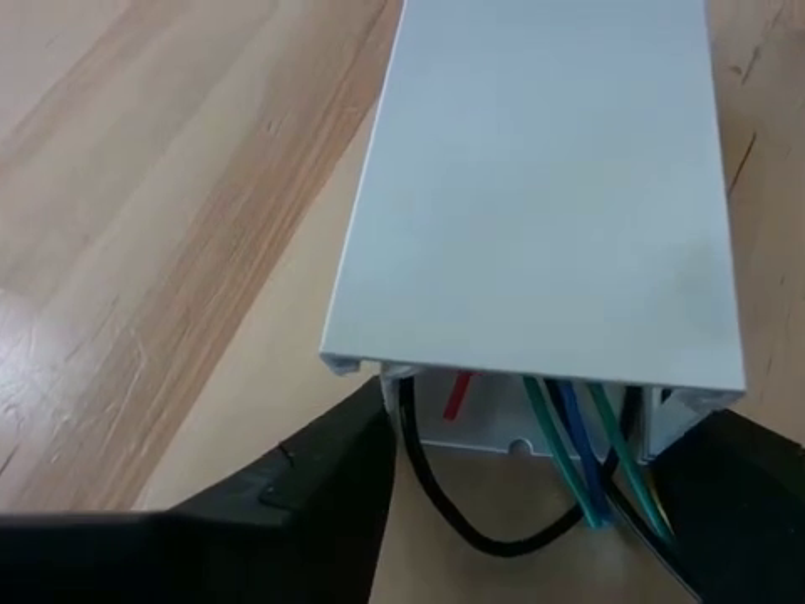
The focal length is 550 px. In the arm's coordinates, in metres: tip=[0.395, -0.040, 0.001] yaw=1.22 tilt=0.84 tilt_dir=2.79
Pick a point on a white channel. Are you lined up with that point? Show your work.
White channel: at (539, 200)
Going straight down, the gripper lands at: (524, 402)
Error right in the picture: about -0.001 m
Error up in the picture: about 0.017 m
Picture right, in the arm's axes = (cos(yaw), sin(yaw)) = (cos(1.22), sin(1.22)) = (0.344, 0.939)
Picture up, in the arm's axes = (-sin(yaw), cos(yaw)) = (-0.939, 0.344)
Move = error right * picture right + error up * picture up = -0.001 * (0.344, 0.939) + 0.017 * (-0.939, 0.344) = (-0.016, 0.005) m
Target = tip + move = (0.395, -0.040) + (-0.016, 0.005) = (0.379, -0.035) m
Length of the move = sqrt((-0.016)^2 + 0.005^2) = 0.017 m
Lined up (within 0.02 m)? 0.017 < 0.02, so yes
